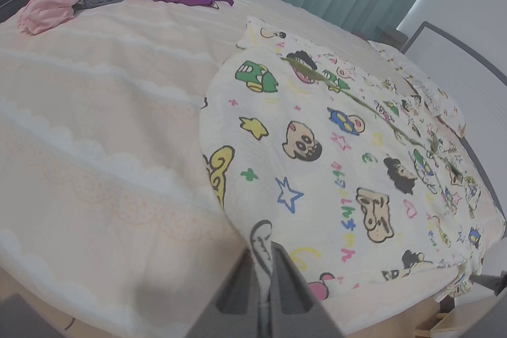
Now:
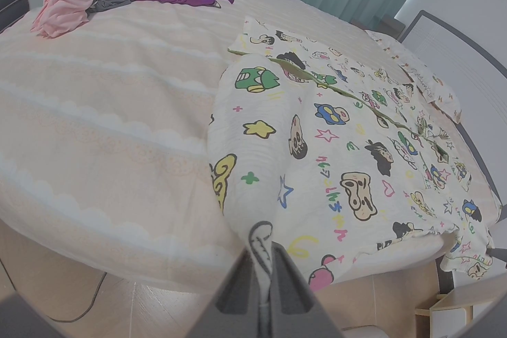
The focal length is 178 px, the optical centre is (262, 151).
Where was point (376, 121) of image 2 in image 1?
[394, 135]
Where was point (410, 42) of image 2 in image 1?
[412, 53]
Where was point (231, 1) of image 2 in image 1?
[230, 3]
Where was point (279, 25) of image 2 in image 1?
[283, 28]
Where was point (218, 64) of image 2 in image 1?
[206, 66]
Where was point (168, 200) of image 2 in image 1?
[119, 258]
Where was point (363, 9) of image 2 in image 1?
[365, 20]
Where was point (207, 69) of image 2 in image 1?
[193, 72]
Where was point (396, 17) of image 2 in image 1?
[398, 28]
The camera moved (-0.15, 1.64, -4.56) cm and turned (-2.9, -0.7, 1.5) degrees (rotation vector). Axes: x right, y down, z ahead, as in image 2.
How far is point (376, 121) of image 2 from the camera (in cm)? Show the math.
Same point in image 1: (394, 135)
Lens distortion: too large to triangulate
Depth by eye ≈ 25.1 cm
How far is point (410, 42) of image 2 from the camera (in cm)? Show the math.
Same point in image 1: (412, 53)
Lens distortion: too large to triangulate
Depth by eye ≈ 101.0 cm
